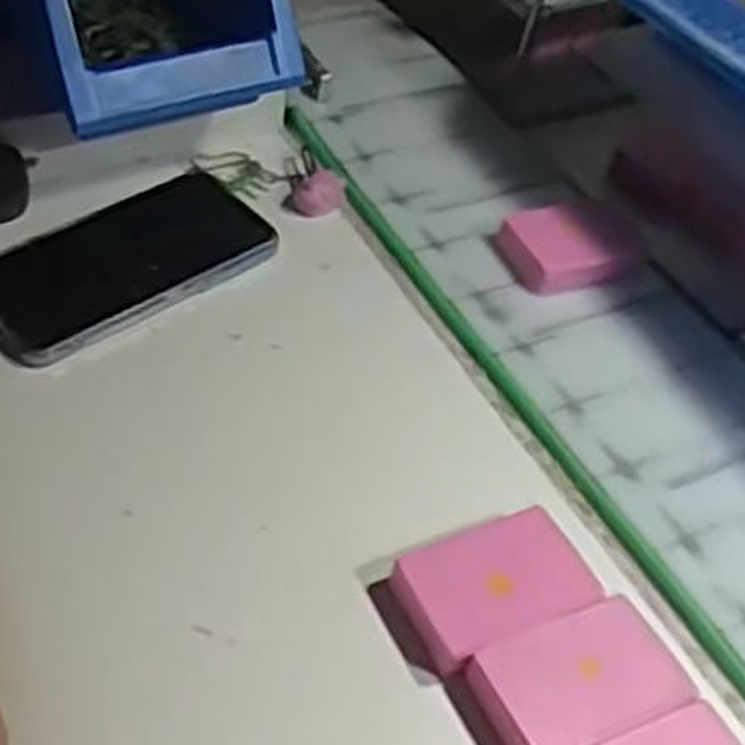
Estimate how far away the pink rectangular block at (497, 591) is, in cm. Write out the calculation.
Opposite edges: (411, 622), (571, 543)
Actual size ≈ 6.9 cm
Size in the image = √((571 − 411)² + (622 − 543)²) = 178 px
Focal length ≈ 1100 px
Depth = focal length × actual size / size in the image = 1100 × 6.9 / 178 = 42.6 cm
